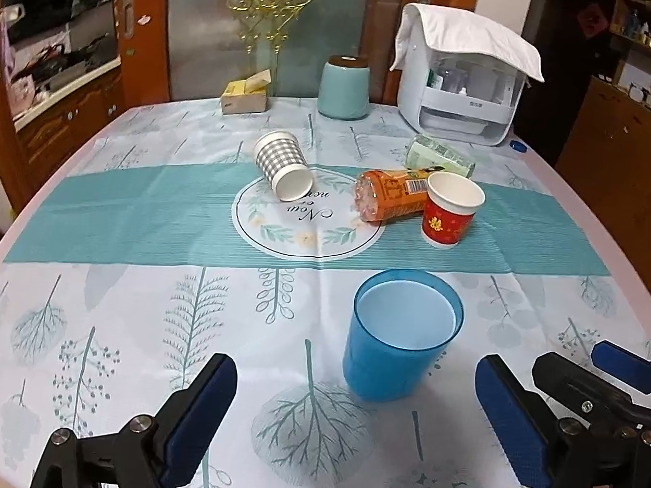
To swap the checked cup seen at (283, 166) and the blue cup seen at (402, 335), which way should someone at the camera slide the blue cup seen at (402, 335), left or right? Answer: left
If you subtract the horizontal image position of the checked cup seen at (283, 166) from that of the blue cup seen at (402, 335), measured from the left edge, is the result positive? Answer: yes
